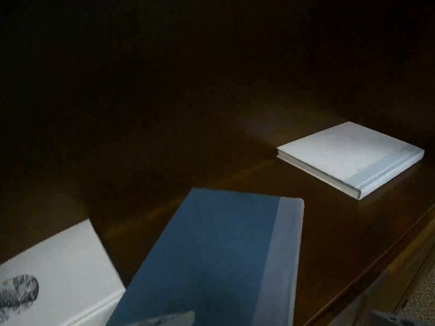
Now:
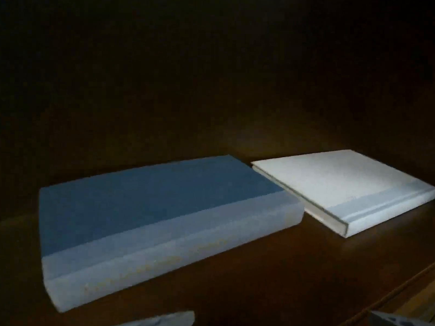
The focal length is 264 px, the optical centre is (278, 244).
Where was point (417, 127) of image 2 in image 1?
[403, 96]
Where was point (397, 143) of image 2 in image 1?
[387, 110]
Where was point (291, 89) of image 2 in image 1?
[302, 83]
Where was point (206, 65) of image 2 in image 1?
[241, 80]
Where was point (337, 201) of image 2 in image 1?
[350, 173]
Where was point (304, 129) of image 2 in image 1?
[313, 112]
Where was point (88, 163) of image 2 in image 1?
[165, 173]
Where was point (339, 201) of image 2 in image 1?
[351, 173]
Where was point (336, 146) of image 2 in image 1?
[339, 120]
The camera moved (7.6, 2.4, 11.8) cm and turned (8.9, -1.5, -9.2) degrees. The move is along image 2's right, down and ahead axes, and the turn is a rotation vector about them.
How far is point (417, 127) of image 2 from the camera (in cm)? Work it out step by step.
Same point in image 1: (403, 96)
Lens distortion: too large to triangulate
Estimated depth ~ 45.5 cm
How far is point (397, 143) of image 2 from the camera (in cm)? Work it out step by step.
Same point in image 1: (387, 110)
Lens distortion: too large to triangulate
Estimated depth ~ 49.9 cm
